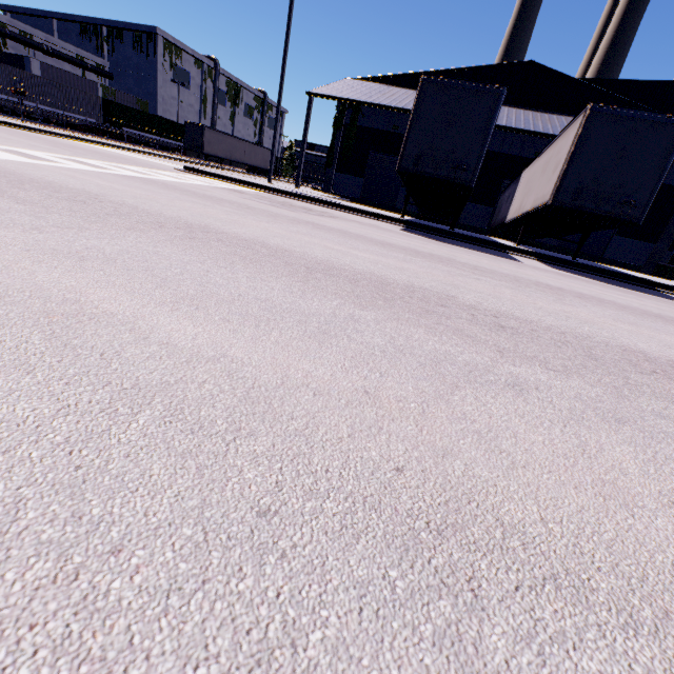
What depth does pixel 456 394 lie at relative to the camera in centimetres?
170

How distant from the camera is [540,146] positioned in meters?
22.6

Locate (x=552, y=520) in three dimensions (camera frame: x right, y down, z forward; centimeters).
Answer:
(68, 58, 107)

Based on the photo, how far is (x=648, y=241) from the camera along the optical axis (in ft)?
73.6

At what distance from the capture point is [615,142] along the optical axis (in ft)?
32.2

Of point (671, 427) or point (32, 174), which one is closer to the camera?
point (671, 427)

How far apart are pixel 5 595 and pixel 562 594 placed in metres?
1.22

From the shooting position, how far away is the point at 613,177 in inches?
394

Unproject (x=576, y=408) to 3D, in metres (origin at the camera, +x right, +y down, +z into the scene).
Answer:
(1.32, 0.39, 1.85)

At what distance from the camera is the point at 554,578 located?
89 cm

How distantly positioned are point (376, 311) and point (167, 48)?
6979cm

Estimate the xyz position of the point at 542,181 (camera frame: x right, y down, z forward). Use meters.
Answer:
(7.56, -5.70, 12.38)

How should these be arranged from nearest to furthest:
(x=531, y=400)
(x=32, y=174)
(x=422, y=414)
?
(x=422, y=414) → (x=531, y=400) → (x=32, y=174)

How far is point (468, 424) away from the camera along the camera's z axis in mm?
1469

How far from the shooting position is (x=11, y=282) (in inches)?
69.3

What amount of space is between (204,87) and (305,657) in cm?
7673

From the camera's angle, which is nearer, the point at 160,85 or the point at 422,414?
the point at 422,414

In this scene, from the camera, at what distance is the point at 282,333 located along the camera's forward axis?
1915 mm

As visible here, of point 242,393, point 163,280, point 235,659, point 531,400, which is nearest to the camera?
point 235,659

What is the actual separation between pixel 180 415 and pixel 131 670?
672mm

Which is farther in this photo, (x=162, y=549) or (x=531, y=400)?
(x=531, y=400)

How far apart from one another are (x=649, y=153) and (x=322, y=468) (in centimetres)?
1367

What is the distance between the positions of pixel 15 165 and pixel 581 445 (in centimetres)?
845
